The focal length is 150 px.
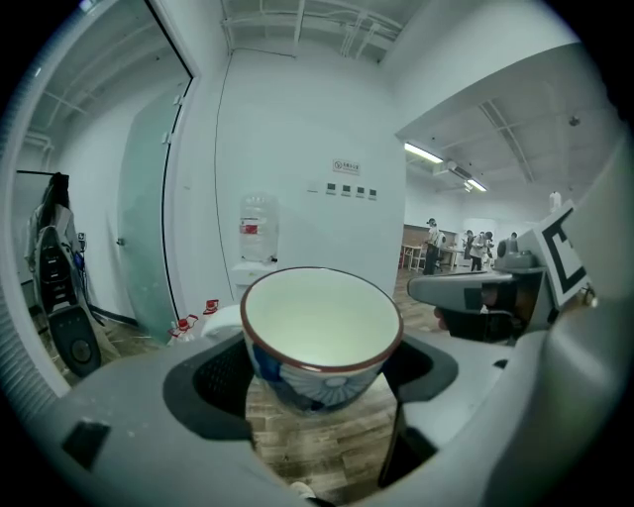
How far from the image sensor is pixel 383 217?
1.38 meters

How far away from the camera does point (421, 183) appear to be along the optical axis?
3.97 meters

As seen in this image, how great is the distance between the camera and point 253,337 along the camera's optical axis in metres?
0.06

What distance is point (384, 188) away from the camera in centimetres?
133.1

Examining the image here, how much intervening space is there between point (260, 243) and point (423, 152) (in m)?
4.01

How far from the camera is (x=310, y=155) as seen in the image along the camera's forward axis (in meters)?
1.12

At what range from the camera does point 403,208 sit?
1.42m

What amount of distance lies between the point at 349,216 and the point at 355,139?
75.5 cm

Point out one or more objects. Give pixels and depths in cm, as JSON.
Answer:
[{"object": "cup", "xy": [319, 338], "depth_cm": 7.2}]

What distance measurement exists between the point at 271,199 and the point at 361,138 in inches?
41.86

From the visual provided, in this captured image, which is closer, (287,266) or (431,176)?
(287,266)

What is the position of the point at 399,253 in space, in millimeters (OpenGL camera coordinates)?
(887, 9, -1501)

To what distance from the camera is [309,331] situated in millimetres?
75

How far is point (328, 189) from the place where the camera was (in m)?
1.21

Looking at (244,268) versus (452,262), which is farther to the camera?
(452,262)

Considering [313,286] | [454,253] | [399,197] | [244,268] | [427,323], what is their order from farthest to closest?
1. [454,253]
2. [427,323]
3. [399,197]
4. [244,268]
5. [313,286]

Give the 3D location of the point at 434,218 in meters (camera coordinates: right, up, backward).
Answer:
(4.064, 1.242, -4.372)

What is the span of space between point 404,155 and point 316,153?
1.01 meters
